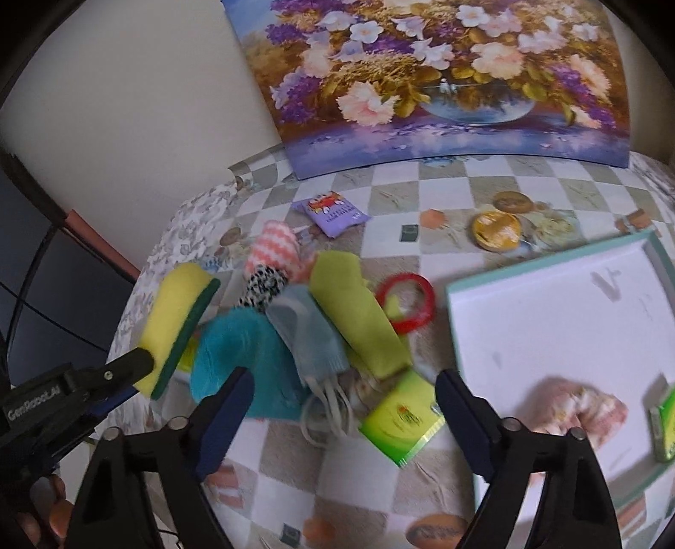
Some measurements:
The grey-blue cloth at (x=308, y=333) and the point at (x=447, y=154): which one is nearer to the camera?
the grey-blue cloth at (x=308, y=333)
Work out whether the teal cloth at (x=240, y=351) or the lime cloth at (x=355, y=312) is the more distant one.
the lime cloth
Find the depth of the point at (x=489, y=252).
22.9 centimetres
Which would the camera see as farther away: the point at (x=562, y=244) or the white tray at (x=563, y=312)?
the point at (x=562, y=244)
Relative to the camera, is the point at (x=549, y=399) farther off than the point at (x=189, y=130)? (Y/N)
N
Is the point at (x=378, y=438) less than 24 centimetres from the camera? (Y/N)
Y
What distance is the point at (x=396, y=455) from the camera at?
15.0 centimetres
